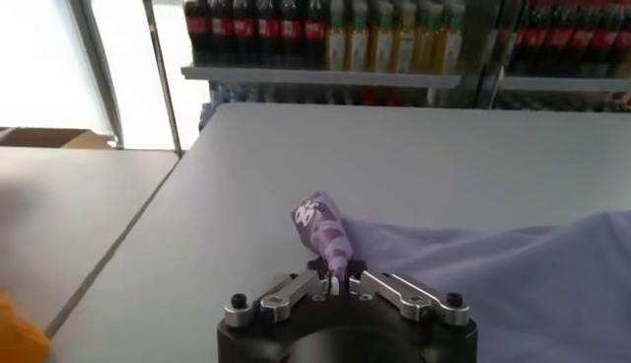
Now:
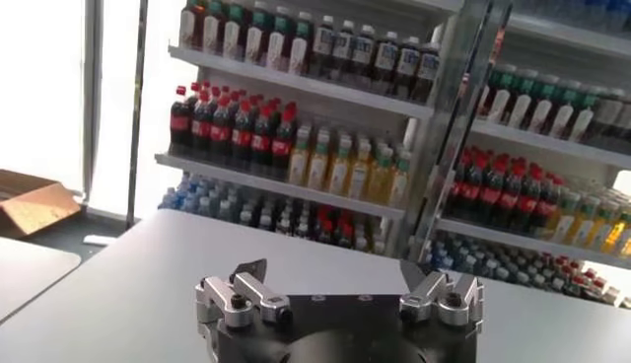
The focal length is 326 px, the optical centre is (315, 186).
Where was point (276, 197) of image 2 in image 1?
[316, 91]
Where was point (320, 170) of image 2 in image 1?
[363, 47]
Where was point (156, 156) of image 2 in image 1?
[183, 70]
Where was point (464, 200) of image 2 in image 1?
[529, 49]
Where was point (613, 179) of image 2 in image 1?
out of view
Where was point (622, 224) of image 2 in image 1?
out of view
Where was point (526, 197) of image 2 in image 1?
[605, 30]
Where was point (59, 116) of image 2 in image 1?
[63, 59]
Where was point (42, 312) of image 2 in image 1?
[174, 204]
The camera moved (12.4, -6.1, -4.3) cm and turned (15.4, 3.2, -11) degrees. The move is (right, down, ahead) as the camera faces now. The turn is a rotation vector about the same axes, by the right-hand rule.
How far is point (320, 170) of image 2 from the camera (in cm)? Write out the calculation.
Match in image 1: (363, 47)
Lens distortion: small
With the camera's turn undone = (363, 47) rotated by (-15.4, -3.2, 11) degrees = (358, 151)
Disparity in x = 358 - 320 = 38 px
Pixels from centre = 358 - 315 = 43 px
Depth = (focal length × move right - pixels from centre × move ahead) / disparity = (326 × 12.4 - 43 × (-4.3)) / 38 = (4042.4 - (-184.9)) / 38 = 4227.3 / 38 = 111.2 cm
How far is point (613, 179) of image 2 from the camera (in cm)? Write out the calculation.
Match in image 1: out of view, so can't triangulate
Depth by eye ≈ 146.1 cm
